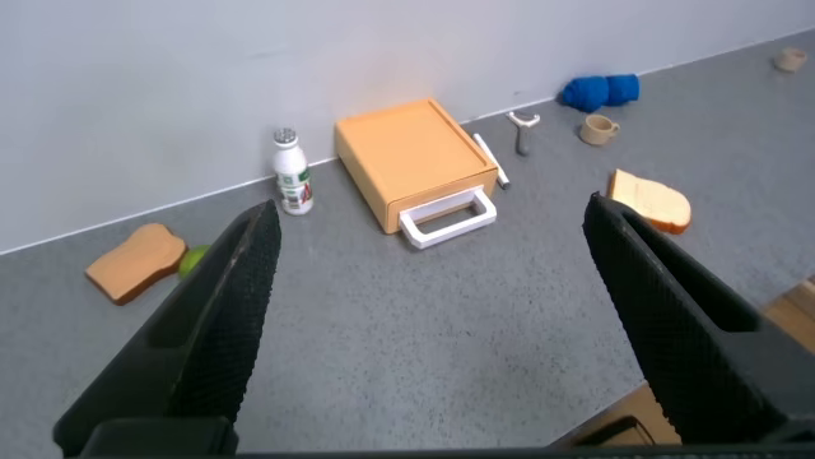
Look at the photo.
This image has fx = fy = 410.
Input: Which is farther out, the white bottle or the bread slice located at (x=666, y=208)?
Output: bread slice
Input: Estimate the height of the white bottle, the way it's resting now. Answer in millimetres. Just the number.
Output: 143
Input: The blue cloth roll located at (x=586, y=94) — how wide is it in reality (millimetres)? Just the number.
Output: 94
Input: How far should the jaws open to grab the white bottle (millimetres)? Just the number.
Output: 46
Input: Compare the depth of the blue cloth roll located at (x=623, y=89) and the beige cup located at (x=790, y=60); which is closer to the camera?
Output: blue cloth roll
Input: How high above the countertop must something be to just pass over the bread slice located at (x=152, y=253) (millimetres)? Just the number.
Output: 23
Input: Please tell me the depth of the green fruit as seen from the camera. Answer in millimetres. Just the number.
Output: 540
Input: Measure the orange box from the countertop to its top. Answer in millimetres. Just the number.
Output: 79
